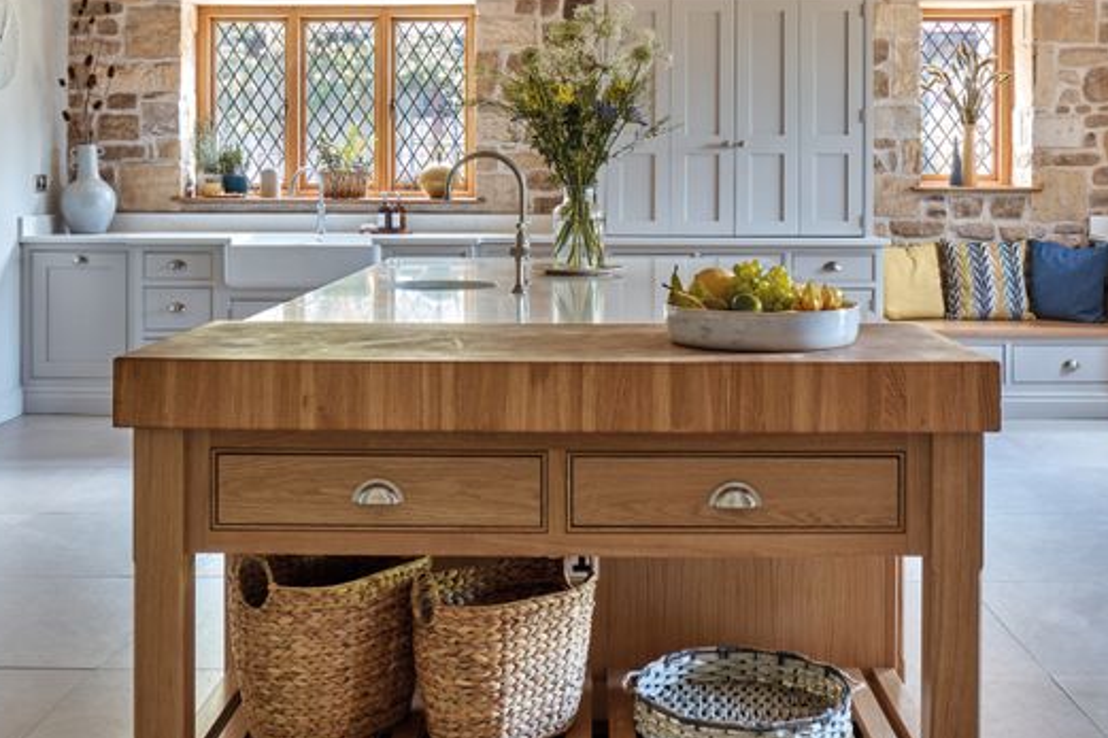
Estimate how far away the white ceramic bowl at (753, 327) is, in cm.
250.2
